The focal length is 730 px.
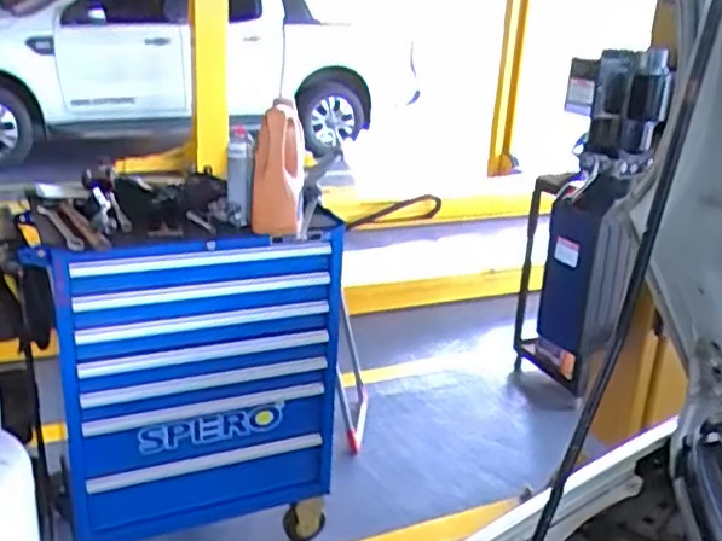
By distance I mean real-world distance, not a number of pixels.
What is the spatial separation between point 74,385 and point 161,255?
35.4 centimetres

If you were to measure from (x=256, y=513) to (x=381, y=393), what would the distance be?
0.880m

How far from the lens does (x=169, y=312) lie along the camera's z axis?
159.5 centimetres

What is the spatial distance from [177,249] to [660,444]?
3.345 ft

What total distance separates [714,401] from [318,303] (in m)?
1.022

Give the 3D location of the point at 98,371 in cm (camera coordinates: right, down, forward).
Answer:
(-57.0, 21.9, 159.4)

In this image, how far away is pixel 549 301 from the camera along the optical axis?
1877 mm

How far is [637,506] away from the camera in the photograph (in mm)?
938

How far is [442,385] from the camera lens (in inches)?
107.38

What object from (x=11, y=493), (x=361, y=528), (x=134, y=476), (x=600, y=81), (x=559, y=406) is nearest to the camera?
(x=11, y=493)

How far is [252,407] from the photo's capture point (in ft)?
5.865

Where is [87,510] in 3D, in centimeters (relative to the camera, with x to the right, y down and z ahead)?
(-64.4, 56.6, 173.0)

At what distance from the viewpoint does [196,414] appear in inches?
67.67

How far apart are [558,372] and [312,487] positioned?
1.211 meters

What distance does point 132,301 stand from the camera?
156.2 cm

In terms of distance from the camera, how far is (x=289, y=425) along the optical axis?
1.854 m

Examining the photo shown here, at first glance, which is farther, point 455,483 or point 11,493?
point 455,483

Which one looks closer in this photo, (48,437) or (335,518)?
(335,518)

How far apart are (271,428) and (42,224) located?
2.440ft

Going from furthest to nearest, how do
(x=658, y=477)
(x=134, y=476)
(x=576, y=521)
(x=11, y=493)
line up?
(x=134, y=476) → (x=11, y=493) → (x=658, y=477) → (x=576, y=521)

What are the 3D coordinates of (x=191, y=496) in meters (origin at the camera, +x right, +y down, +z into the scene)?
(-0.418, 0.560, 1.814)

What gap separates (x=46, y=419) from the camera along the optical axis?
2.565 m

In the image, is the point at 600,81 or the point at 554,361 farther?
the point at 554,361
